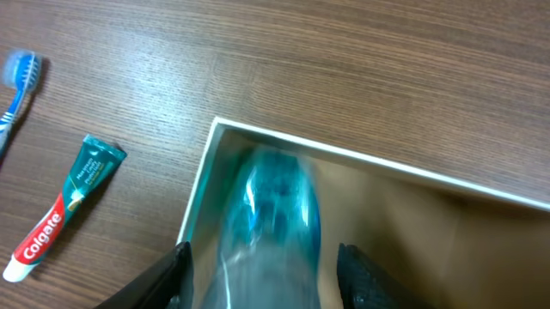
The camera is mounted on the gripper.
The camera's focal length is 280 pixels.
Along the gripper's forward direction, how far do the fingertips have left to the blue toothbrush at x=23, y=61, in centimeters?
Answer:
18.9 cm
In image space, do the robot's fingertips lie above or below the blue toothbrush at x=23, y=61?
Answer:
below
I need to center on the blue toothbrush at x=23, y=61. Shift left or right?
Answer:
left
